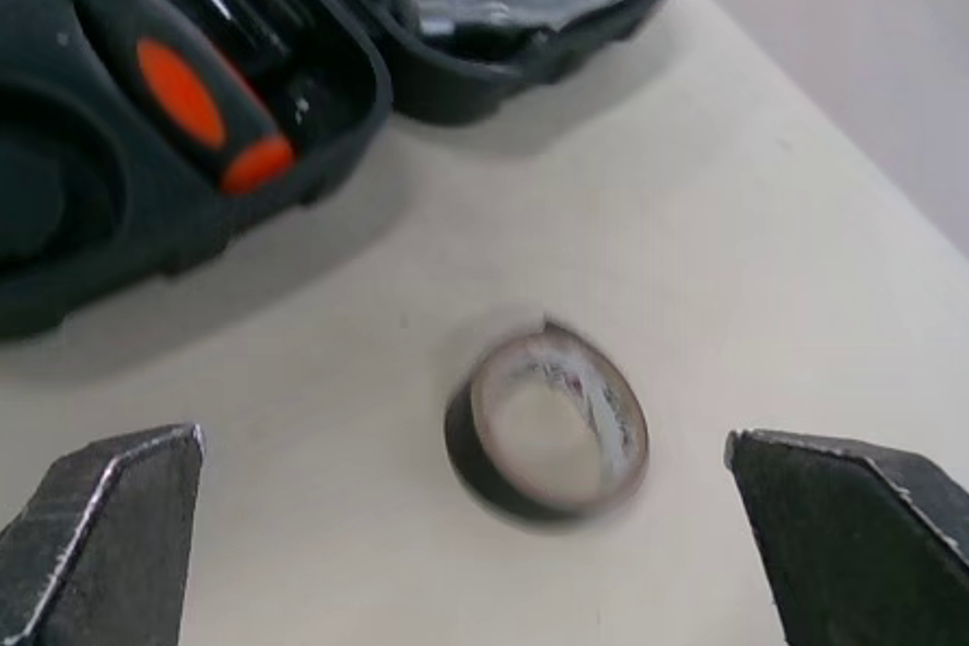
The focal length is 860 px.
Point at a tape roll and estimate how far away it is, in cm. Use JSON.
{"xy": [555, 357], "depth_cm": 23.6}
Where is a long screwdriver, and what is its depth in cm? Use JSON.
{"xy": [153, 46], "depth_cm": 22.0}
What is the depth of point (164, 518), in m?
0.088
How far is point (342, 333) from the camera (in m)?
0.223
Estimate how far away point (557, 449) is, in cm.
22.1
